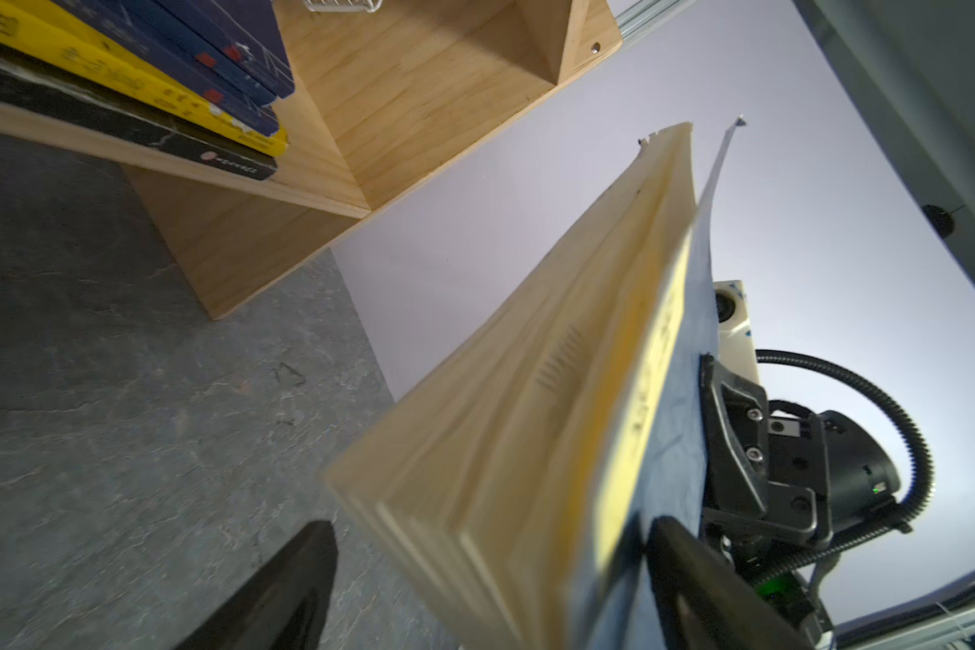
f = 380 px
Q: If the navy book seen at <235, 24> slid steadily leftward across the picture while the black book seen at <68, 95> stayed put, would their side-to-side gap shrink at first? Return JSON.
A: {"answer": "yes"}
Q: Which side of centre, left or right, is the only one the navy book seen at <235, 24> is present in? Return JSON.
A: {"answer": "left"}
